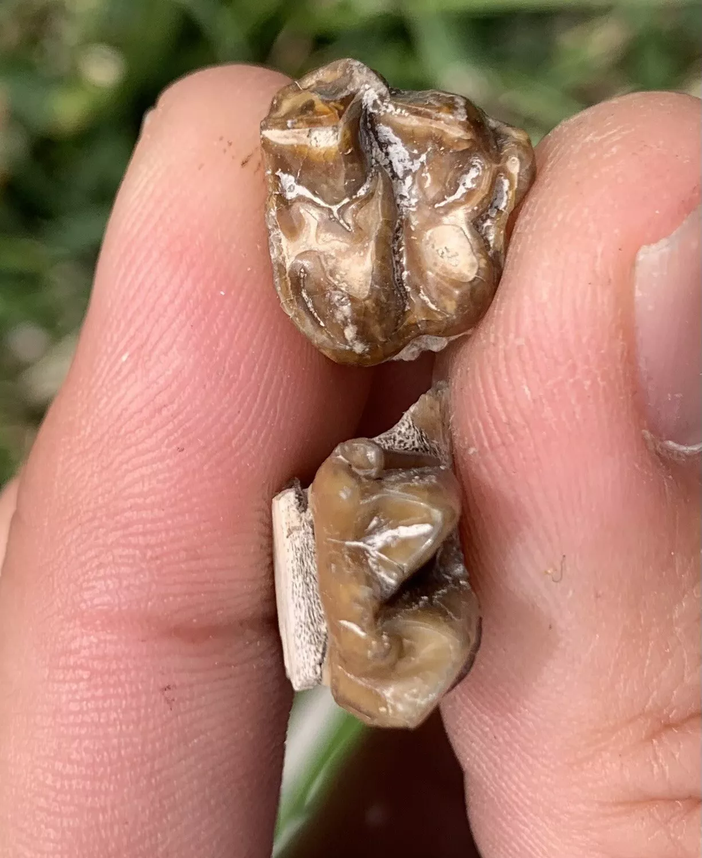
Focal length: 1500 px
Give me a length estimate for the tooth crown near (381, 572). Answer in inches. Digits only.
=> 0.7
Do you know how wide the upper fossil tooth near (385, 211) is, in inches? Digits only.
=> 0.5
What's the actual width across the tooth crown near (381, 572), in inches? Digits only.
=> 0.4
